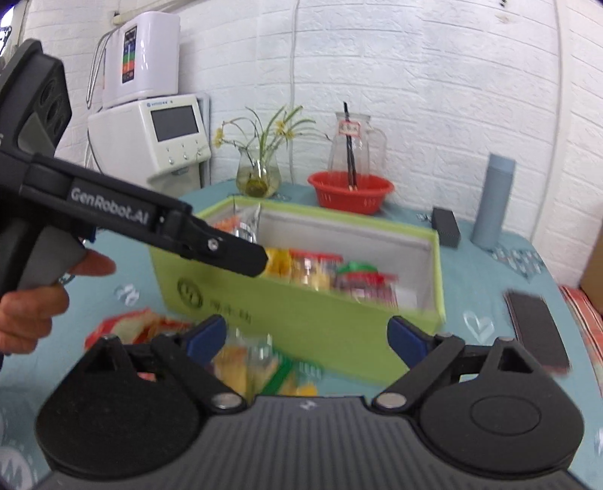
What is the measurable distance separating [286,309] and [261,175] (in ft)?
1.582

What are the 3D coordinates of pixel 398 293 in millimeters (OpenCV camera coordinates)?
(112, 55, 343)

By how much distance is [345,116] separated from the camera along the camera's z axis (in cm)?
53.8

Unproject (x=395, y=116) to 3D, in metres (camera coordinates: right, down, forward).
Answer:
(0.197, -0.310, 0.578)

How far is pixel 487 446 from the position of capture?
0.115 ft

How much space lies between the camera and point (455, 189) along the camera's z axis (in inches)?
23.15

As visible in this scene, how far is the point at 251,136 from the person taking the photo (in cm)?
74.4

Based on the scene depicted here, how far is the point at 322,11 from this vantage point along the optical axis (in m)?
0.512

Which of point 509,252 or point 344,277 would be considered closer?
point 344,277

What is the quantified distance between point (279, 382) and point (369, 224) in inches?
8.17

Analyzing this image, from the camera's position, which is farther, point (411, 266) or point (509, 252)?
point (509, 252)

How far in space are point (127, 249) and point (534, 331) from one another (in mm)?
634

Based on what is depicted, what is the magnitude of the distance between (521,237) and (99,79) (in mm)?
1497

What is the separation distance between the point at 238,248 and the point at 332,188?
41.3cm

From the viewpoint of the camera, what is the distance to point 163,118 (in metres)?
0.640

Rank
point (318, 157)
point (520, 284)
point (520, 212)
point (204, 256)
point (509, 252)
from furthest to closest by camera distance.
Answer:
1. point (318, 157)
2. point (520, 212)
3. point (509, 252)
4. point (520, 284)
5. point (204, 256)

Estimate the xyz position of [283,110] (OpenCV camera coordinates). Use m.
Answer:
(-0.072, -0.369, 0.674)

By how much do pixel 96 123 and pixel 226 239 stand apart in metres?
0.979

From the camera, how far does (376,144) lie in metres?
0.554

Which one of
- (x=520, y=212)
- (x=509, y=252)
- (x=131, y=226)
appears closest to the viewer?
(x=131, y=226)

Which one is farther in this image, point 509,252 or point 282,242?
point 509,252

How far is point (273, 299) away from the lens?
0.724ft

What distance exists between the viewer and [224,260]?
0.134 meters
